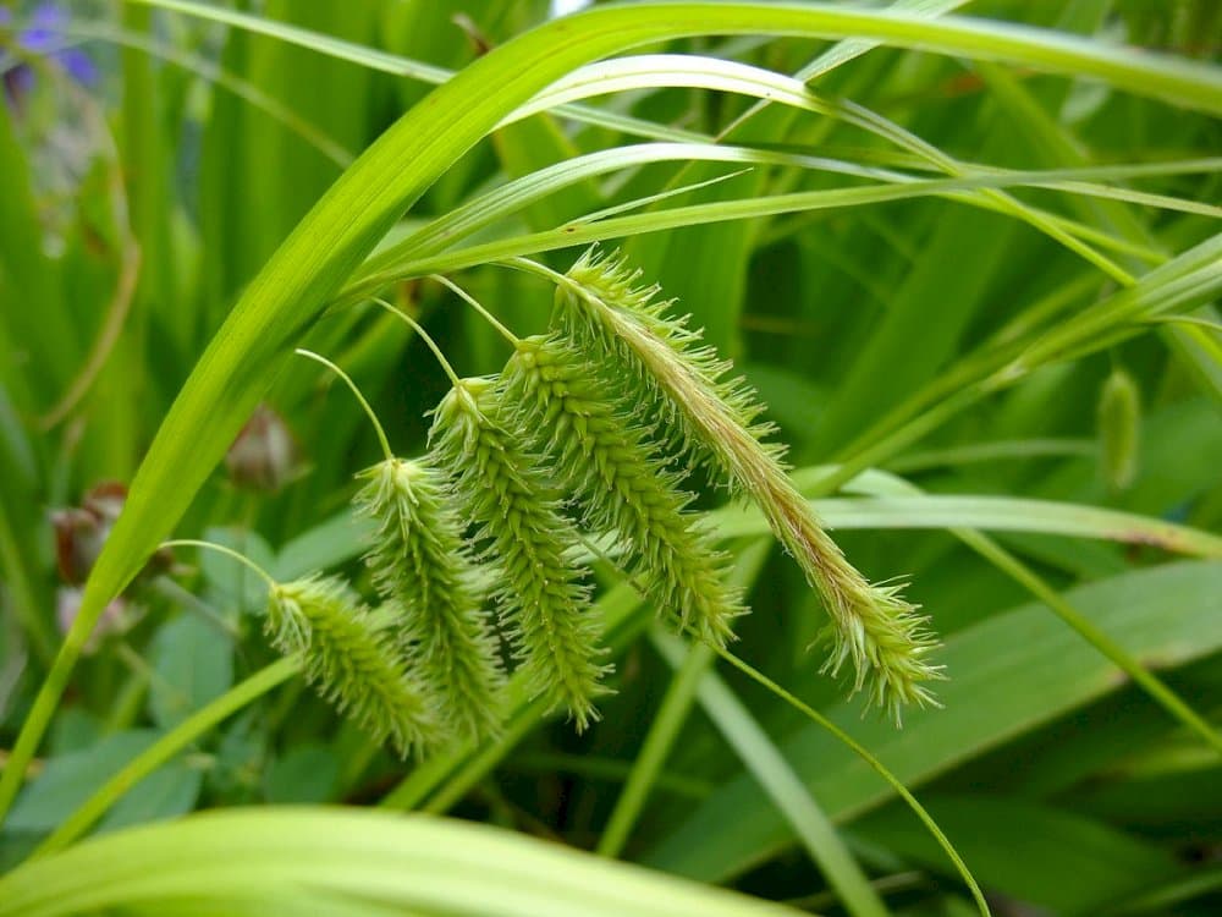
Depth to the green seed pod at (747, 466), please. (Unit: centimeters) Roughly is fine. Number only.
18

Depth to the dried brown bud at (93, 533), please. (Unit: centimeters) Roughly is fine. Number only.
27

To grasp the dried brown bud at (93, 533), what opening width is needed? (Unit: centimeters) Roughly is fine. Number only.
2

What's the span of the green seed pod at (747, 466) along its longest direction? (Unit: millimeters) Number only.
61

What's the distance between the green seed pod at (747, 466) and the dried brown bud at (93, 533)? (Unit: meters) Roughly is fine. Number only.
0.13

